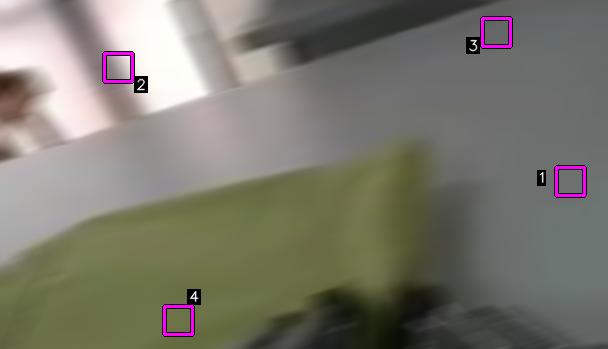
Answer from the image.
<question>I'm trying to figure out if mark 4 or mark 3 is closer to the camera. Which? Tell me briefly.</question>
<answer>Between mark 3 and mark 4, the nearer to the camera turns out to be mark 4.</answer>
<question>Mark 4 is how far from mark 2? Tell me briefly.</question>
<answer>Going straight from mark 2 to mark 4 covers 182.1 cm.</answer>
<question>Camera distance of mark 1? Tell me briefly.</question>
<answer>Mark 1 is at a depth of 27.1 cm.</answer>
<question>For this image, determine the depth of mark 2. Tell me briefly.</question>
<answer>Looking through the camera, mark 2 is about 197.4 cm away.</answer>
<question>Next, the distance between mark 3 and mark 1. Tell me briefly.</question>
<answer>Going straight from mark 3 to mark 1 covers 24.4 cm.</answer>
